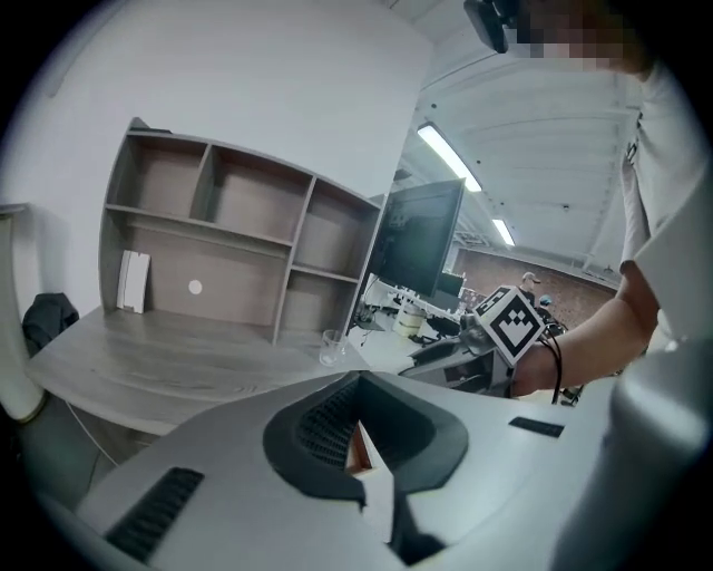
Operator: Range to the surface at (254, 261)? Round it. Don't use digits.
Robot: Fifty-five centimetres.
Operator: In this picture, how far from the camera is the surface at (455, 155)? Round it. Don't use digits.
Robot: One hundred thirty-seven centimetres.
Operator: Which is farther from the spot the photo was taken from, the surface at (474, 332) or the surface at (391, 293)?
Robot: The surface at (391, 293).
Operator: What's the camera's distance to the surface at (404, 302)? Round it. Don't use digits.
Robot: Three hundred four centimetres.
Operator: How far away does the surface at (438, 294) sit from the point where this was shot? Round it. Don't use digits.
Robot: Two hundred forty-one centimetres.
